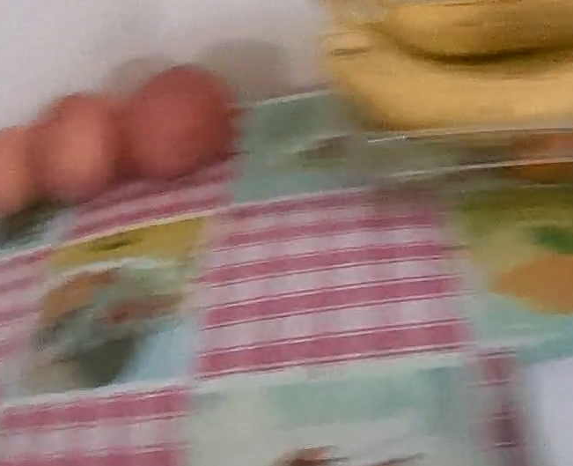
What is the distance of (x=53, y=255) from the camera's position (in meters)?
0.34

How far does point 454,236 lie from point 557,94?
90 mm

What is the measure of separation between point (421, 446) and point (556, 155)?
0.16 m

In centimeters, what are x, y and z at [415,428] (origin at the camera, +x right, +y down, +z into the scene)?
(4.9, 7.5, 19.4)

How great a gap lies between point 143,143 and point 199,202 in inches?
2.23

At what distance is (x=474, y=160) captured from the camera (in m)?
0.25

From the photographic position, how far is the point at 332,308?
24.4cm

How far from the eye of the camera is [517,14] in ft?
0.83

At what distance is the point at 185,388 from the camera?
9.23 inches

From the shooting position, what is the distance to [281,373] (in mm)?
226

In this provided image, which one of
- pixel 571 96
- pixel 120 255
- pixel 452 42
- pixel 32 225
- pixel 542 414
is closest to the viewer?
pixel 542 414

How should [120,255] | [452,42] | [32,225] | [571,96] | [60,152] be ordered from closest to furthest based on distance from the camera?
[571,96] → [452,42] → [120,255] → [60,152] → [32,225]

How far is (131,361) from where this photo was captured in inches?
10.04

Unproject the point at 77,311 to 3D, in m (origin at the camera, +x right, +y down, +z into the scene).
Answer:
(-0.121, 0.038, 0.292)

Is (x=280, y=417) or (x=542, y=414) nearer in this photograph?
(x=542, y=414)

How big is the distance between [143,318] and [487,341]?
170mm

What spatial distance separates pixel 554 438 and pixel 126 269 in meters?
0.24

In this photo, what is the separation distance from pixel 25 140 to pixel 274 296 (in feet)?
0.86

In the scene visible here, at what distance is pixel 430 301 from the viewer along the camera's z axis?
23.2cm

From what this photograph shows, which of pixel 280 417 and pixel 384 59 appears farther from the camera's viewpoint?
pixel 384 59

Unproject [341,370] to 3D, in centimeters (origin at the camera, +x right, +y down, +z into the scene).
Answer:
(2.3, 5.7, 21.9)

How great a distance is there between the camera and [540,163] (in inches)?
10.54

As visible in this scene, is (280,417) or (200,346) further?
(200,346)
